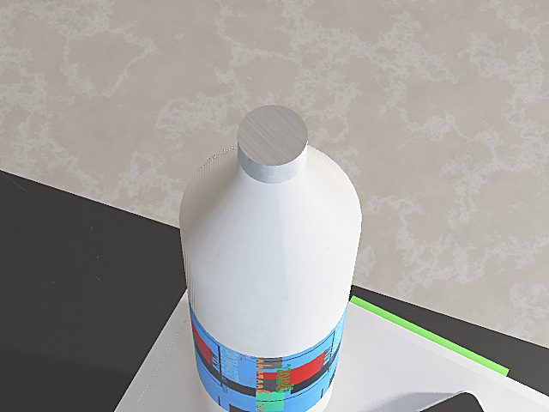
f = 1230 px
(1) Next, the distance between pixel [287, 48] and the bottle at pixel [268, 267].
Solution: approx. 160.0 cm
(2) For pixel [408, 190] and the bottle at pixel [268, 267], whose distance to the camera is larger?
Solution: pixel [408, 190]
(3) Please report the distance between the lens and pixel [194, 25].
Solution: approx. 215.2 cm
(4) Range to pixel [310, 151]?
Solution: approx. 56.4 cm
